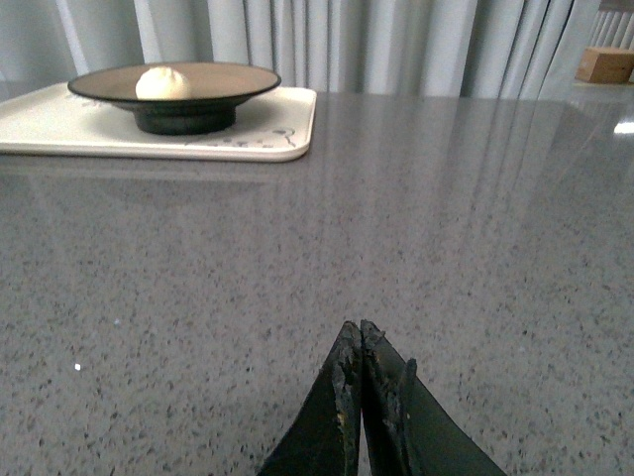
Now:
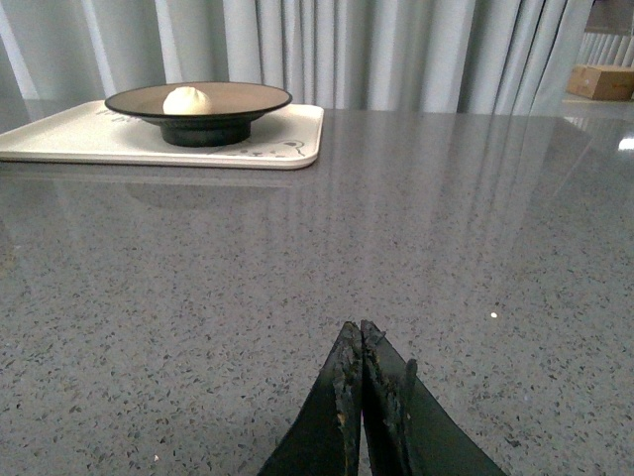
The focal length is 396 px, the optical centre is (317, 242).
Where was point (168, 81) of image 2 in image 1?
[147, 60]
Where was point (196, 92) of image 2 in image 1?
[173, 74]
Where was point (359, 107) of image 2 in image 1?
[354, 90]
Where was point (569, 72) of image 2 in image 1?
[581, 53]
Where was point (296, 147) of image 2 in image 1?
[286, 135]
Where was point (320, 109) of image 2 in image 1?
[312, 93]
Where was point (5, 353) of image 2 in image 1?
out of view
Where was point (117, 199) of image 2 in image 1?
[78, 198]
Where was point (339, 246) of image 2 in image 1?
[334, 257]
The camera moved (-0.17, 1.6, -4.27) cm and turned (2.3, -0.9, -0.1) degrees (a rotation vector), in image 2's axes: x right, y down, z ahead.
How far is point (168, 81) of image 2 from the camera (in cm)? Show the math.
In image 1: (147, 60)
Lens distortion: small
Without the rotation = (147, 60) rotated by (-2.3, 0.9, 0.1) degrees = (157, 80)
Parallax in x = 157 − 168 = -11 px
Pixels from centre = 157 − 317 = -160 px
Depth = (focal length × move right − pixels from centre × move ahead) ÷ parallax = (396 × (-0.17) − (-160) × (-4.27)) ÷ (-11) = (-67.32 − 683.2) ÷ (-11) = -750.52 ÷ (-11) = 68.2 cm
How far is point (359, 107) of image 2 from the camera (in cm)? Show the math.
In image 1: (354, 90)
Lens distortion: small
Without the rotation = (354, 90) rotated by (-2.3, 0.9, 0.1) degrees = (360, 108)
Parallax in x = 360 − 359 = 1 px, too small to triangulate
Estimated depth ≈ 71.3 cm
